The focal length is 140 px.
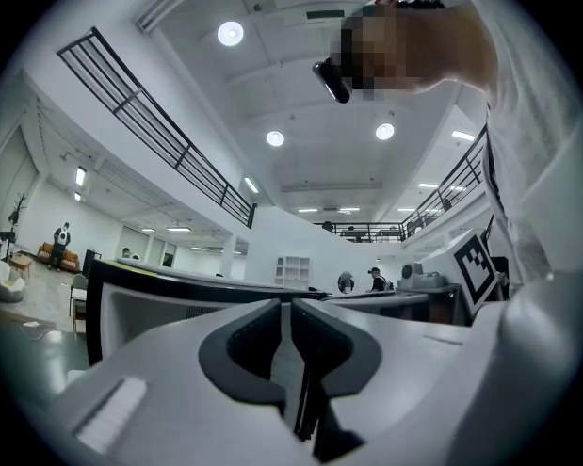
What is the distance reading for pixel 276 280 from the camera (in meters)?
4.910

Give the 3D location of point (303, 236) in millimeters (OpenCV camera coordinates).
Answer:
(456, 141, 5269)

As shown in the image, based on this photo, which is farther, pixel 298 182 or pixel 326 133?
pixel 298 182

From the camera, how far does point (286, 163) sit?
595.4 centimetres

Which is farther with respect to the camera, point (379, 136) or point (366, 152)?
point (366, 152)

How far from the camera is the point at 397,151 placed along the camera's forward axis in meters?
4.419

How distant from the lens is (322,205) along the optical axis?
8633mm

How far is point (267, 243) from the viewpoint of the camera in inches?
214.49

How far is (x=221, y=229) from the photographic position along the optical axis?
4.210 metres

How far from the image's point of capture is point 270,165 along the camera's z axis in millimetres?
6094

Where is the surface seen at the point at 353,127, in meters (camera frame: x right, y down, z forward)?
(2.194, -3.716, 4.081)

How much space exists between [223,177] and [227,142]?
1482 millimetres

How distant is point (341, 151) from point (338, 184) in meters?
2.056

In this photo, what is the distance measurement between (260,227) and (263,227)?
0.126m

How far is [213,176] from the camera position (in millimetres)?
3653

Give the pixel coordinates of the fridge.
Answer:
[142,293]

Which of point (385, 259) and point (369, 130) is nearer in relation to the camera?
point (369, 130)

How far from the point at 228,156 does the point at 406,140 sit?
6691 mm
